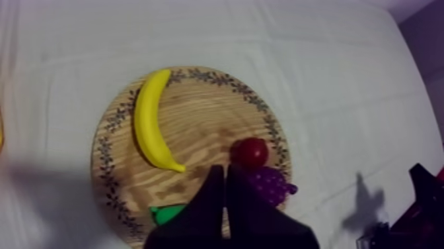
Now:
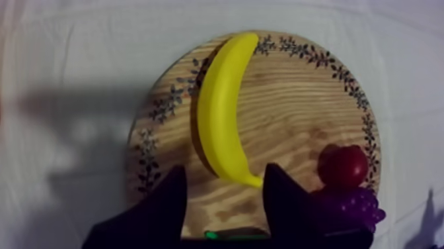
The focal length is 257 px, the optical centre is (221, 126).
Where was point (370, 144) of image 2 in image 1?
[274, 137]
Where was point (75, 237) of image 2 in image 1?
[58, 218]
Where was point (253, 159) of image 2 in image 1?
[178, 153]
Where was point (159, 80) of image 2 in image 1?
[109, 105]
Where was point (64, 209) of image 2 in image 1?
[50, 197]
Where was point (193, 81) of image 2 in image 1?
[131, 105]
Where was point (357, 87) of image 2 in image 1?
[256, 96]
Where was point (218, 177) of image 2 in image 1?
[154, 167]
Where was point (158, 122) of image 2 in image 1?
[111, 132]
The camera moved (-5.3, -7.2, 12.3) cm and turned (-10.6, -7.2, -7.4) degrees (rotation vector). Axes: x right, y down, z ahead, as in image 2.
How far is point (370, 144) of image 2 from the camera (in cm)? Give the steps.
Match in image 1: (274, 137)
Lens distortion: too large to triangulate
Depth by eye ≈ 30.9 cm
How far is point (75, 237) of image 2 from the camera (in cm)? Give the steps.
Match in image 1: (58, 218)
Lens distortion: too large to triangulate
Depth by eye ≈ 21.8 cm
